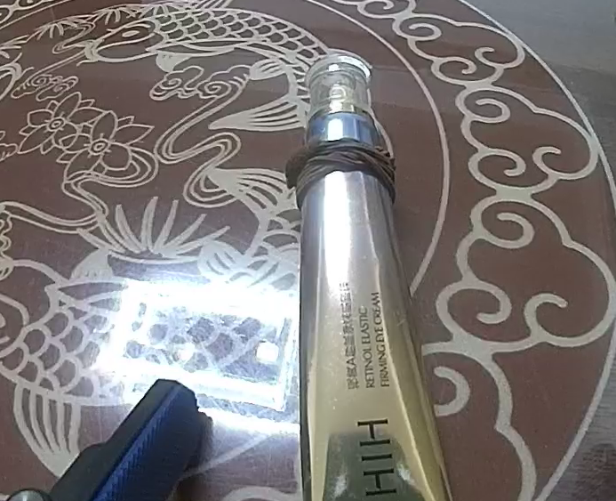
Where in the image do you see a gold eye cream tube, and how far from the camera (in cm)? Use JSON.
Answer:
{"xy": [362, 335], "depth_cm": 11.3}

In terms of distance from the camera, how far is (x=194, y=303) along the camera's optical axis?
0.14 metres

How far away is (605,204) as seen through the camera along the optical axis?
0.15m

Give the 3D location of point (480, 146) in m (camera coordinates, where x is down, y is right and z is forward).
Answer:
(-0.033, 0.053, 0.162)

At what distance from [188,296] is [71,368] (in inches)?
1.41

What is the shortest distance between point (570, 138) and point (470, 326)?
0.08 meters

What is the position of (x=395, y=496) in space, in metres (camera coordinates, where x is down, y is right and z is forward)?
(0.048, 0.015, 0.098)

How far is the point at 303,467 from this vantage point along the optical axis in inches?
4.18

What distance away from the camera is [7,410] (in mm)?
120

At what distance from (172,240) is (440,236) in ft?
0.24

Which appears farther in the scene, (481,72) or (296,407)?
(481,72)

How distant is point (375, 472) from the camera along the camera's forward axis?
0.329ft

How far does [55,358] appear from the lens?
0.13m

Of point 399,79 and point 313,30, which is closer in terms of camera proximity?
point 399,79

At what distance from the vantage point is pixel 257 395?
12.0 cm

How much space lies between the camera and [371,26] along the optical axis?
0.672 feet

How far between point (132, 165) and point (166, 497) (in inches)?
4.09
